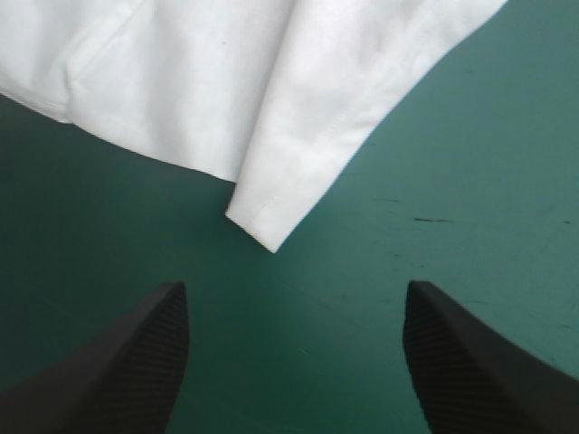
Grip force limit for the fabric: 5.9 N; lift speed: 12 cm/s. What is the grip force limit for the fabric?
The grip force limit for the fabric is 5.9 N.
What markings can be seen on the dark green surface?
Faint light scratches or streaks
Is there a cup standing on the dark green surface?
No, there is no cup on the surface.
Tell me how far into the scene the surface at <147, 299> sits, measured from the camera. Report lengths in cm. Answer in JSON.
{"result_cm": 10.6}
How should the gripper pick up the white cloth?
Pinch a raised fold or edge gently and lift slowly so the fabric doesn't snag or slip.
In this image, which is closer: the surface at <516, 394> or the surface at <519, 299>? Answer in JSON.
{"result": "surface at <516, 394>"}
